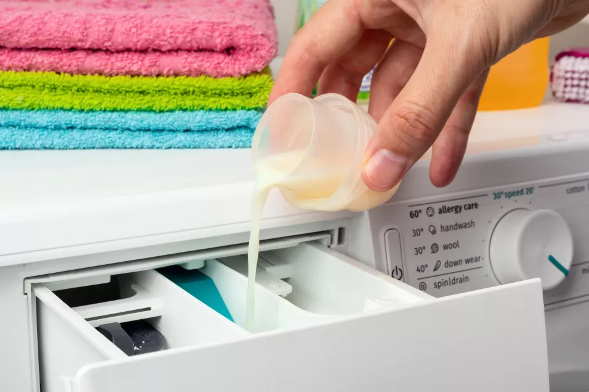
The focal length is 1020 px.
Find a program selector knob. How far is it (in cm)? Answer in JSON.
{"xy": [531, 247], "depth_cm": 60.5}
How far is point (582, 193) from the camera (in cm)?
65.3
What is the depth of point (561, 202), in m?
0.64
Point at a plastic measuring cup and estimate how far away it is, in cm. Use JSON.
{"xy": [317, 152], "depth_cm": 50.7}
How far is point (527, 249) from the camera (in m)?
0.60
